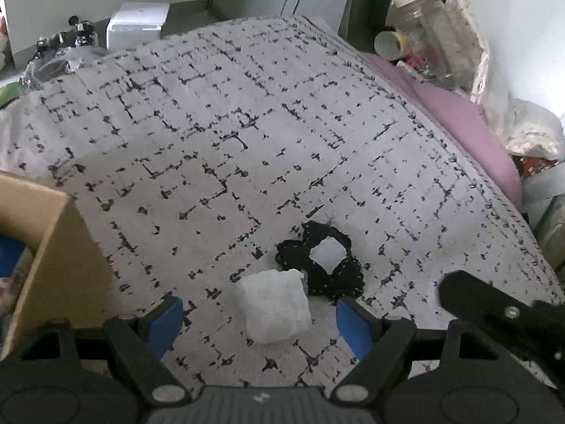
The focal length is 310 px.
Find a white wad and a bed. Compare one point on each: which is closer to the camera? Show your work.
White wad: at (275, 304), depth ≈ 17.5 cm
Bed: at (222, 136), depth ≈ 25.4 cm
Comparison: 17.5 < 25.4
Answer: white wad
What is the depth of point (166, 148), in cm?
23.6
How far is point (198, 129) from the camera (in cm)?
25.2
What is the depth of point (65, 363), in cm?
6.3
